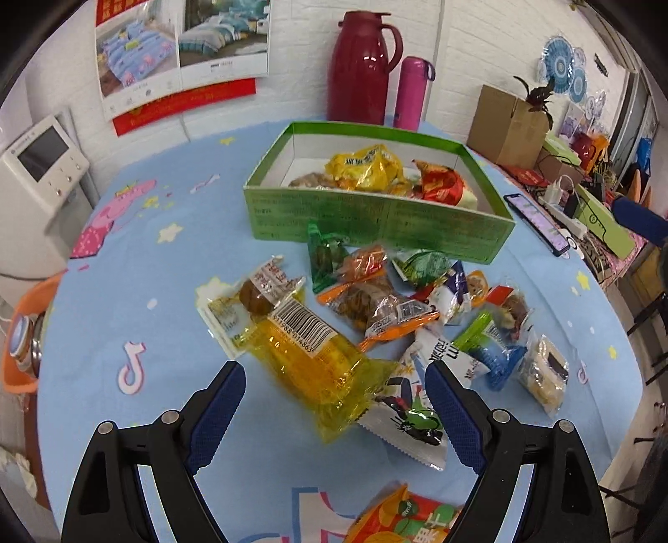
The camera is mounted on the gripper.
- If a cord tied at the lens exactly reached the dark red jug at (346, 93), would it be too short for the barcode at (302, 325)?
- No.
- The arm must reach the barcode, starting from the green packet at (418, 266); which direction across the image is that, left or right?
- Left.
- Is the sign of range_to(the dark red jug) minus range_to(the green packet at (418, 266)) positive or negative?
- Positive.
- If pixel rows were numbered from the bottom of the photo upward, which of the dark red jug or the green packet at (418, 266) would sit on a higher-numbered row?
- The dark red jug.
